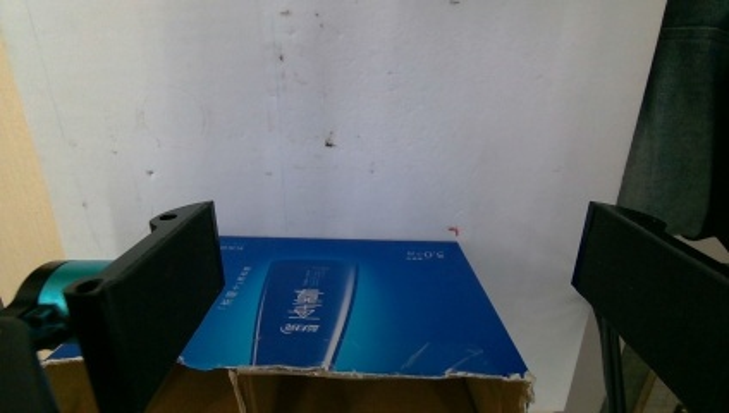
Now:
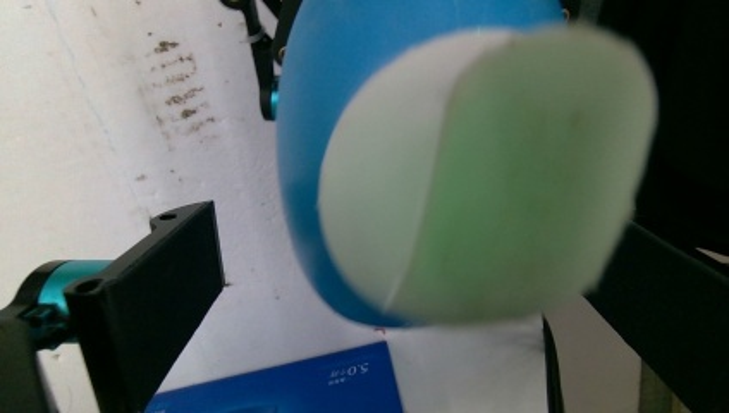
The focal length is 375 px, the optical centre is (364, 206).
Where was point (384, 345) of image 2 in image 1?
[456, 244]
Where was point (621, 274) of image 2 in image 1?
on the gripper
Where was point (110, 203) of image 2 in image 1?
[247, 32]
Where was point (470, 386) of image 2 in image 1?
[515, 309]
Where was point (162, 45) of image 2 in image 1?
out of view
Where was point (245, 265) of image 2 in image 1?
[352, 130]
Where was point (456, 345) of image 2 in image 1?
[517, 264]
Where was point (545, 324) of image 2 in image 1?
hidden
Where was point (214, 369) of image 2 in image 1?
[290, 227]
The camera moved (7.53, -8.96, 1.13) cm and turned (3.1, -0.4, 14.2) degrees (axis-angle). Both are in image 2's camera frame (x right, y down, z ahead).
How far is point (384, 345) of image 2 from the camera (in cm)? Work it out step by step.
Match in image 1: (456, 244)
Lens distortion: small
Without the rotation = (456, 244) rotated by (-3.1, 0.4, -14.2) degrees = (468, 240)
Disparity in y = 240 - 345 = -105 px
Pixels from centre = 240 - 206 = 34 px
Depth = (focal length · move down - pixels from centre · move ahead) / disparity = (375 · (-8.96) - 34 · 1.13) / (-105) = (-3360 - 38.42) / (-105) = -3398.42 / (-105) = 32.4 cm
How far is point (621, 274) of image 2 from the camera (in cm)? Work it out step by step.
Match in image 1: it moves with the camera, so can't triangulate
Estimated depth ≈ 8.3 cm
